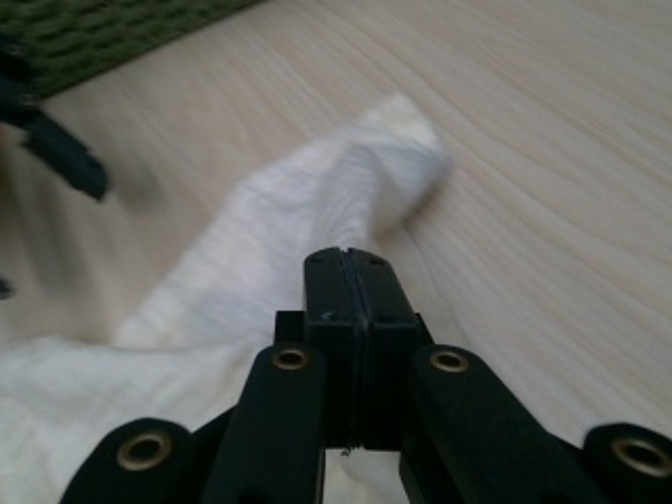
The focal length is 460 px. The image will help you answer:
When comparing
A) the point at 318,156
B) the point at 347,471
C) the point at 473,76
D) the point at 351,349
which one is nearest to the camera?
the point at 351,349

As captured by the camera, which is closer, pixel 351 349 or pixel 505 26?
pixel 351 349

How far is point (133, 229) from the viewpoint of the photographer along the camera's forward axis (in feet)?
0.71

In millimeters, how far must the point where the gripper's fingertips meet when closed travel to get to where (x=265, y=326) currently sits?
82

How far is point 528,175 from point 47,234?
236 mm

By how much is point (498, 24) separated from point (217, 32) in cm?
17.4

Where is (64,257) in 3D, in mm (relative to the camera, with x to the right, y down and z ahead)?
(-133, 3, 212)

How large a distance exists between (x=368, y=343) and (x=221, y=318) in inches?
4.94

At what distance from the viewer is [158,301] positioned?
0.20 metres

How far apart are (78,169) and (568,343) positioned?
0.674 feet

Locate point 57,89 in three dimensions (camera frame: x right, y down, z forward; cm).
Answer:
(-17.8, -10.4, 27.5)

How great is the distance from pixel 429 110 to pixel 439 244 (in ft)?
0.27

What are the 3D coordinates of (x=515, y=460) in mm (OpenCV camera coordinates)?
(20, 24, 53)

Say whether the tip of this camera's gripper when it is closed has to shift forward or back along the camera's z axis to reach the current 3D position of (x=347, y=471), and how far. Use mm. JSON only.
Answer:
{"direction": "forward", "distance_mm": 41}

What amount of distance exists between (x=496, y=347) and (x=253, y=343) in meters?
0.09

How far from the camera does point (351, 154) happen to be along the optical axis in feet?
0.67

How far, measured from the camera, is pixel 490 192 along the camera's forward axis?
0.701 ft

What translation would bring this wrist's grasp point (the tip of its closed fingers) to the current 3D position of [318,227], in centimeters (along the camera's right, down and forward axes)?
(-0.7, -1.9, 7.6)

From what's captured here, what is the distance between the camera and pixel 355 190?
0.18 metres

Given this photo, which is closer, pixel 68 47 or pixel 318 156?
pixel 318 156

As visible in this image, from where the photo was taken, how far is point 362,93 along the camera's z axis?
0.826ft

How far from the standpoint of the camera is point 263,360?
71mm

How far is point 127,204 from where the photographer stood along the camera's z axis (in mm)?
225

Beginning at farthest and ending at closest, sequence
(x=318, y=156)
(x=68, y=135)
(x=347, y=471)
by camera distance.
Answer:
(x=318, y=156), (x=68, y=135), (x=347, y=471)

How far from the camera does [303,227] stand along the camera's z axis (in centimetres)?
20.9

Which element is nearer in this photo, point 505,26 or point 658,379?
point 658,379

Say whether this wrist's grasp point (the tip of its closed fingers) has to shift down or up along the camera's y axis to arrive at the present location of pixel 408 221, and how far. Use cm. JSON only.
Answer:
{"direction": "up", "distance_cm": 2.2}
